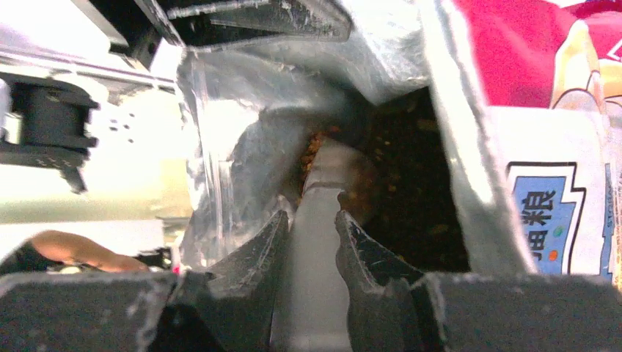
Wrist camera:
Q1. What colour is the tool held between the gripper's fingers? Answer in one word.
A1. Grey

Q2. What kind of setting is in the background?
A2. It looks like a bright indoor room, with a blurry person's arm and some dark equipment.

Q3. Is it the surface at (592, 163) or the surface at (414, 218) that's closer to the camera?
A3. The surface at (592, 163) sits closer.

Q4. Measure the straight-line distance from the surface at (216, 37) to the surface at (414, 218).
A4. That's roughly 0.154 meters.

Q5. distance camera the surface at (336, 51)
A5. About 0.170 meters.

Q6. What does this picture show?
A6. A dark gripper holds a grey scoop-like tool inside an open, silver-lined bag with dark brown contents.

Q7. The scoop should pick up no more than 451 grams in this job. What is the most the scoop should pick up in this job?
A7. The scoop should pick up no more than 451 grams.

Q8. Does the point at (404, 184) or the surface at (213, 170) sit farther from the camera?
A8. That's the point at (404, 184).

